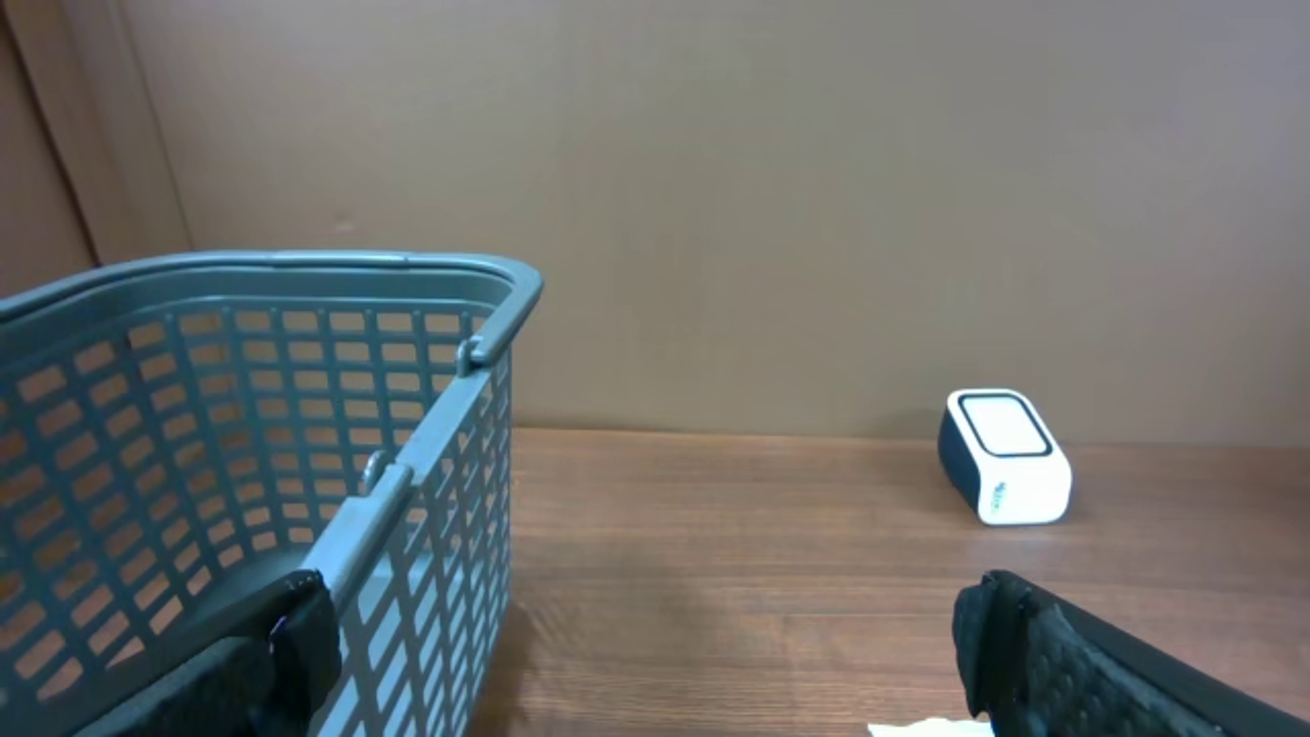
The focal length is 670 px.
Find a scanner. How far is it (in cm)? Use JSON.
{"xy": [1006, 455], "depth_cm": 62.3}
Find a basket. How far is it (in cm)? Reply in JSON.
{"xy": [410, 471], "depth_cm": 22.0}
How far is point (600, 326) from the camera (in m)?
0.741
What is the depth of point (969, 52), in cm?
59.7
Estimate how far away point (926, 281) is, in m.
0.693
